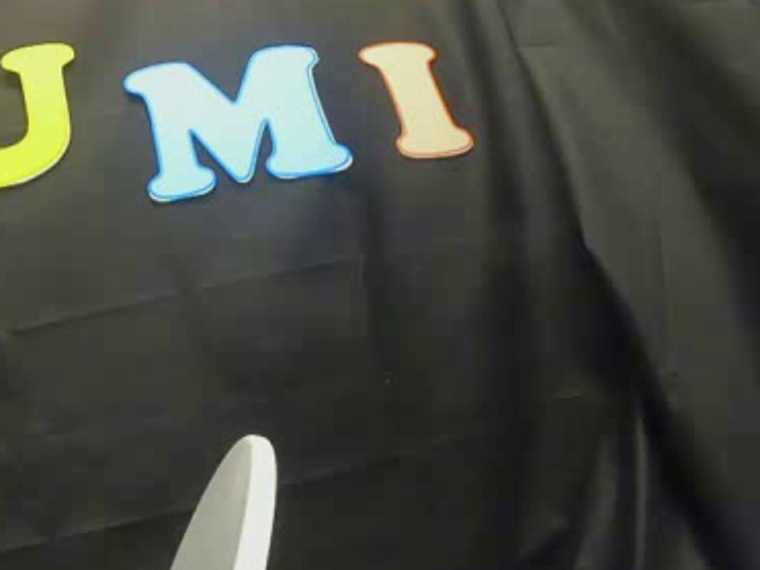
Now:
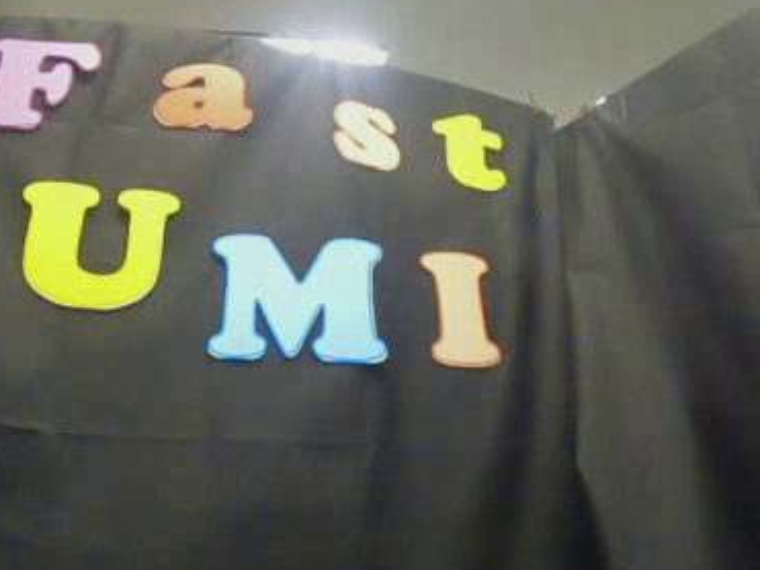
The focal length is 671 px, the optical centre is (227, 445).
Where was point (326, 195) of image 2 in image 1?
[237, 8]
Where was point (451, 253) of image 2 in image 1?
[391, 44]
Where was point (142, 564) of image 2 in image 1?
[149, 451]
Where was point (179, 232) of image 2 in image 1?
[81, 80]
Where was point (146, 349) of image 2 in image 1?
[80, 212]
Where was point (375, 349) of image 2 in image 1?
[337, 155]
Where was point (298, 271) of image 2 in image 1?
[228, 91]
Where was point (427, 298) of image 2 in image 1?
[377, 93]
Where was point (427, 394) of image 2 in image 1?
[404, 193]
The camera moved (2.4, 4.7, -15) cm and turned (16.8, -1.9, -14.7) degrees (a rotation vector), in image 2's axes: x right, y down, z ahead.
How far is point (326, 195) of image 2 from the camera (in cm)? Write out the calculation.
Same point in image 1: (237, 8)
Lens distortion: too large to triangulate
Depth ≈ 139.5 cm
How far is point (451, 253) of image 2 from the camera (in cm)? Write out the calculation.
Same point in image 1: (391, 44)
Lens distortion: too large to triangulate
Depth ≈ 140.4 cm
